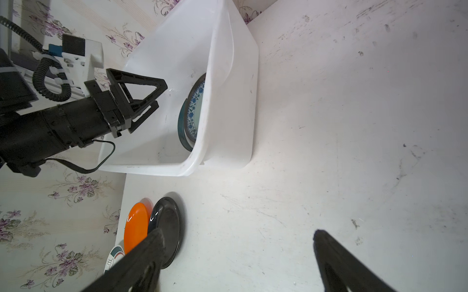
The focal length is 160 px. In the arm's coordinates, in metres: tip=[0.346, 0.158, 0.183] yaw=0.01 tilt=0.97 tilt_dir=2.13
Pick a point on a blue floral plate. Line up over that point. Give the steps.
Blue floral plate: pixel (195, 95)
Where the gripper would land: (314, 218)
Error right in the picture ≈ -0.233 m
Error up in the picture ≈ 0.256 m
Picture right, in the arm's axes = (cos(yaw), sin(yaw)) = (cos(0.01), sin(0.01)) = (1.000, 0.010)
Picture up, in the arm's axes = (-sin(yaw), cos(yaw)) = (-0.010, 1.000)
Move = error right · picture right + error up · picture up = -0.233 · (1.000, 0.010) + 0.256 · (-0.010, 1.000) = (-0.236, 0.254) m
Target = tip + move = (0.346, 0.158) + (-0.236, 0.254) = (0.110, 0.412) m
Distance to move = √((-0.236)² + 0.254²) = 0.347 m
Lined up before the move (within 0.02 m)? 0.347 ≥ 0.02, so no
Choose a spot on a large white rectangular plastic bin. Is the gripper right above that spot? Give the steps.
Large white rectangular plastic bin: pixel (202, 41)
Where the gripper would land: (314, 218)
Error right in the picture ≈ -0.181 m
Error up in the picture ≈ 0.358 m
Picture right, in the arm's axes = (cos(yaw), sin(yaw)) = (cos(0.01), sin(0.01)) = (1.000, 0.010)
Picture up, in the arm's axes = (-sin(yaw), cos(yaw)) = (-0.010, 1.000)
Move = error right · picture right + error up · picture up = -0.181 · (1.000, 0.010) + 0.358 · (-0.010, 1.000) = (-0.185, 0.356) m
Target = tip + move = (0.346, 0.158) + (-0.185, 0.356) = (0.161, 0.514) m
Distance to move = √((-0.185)² + 0.356²) = 0.401 m
Lined up (within 0.02 m)? 0.401 ≥ 0.02, so no
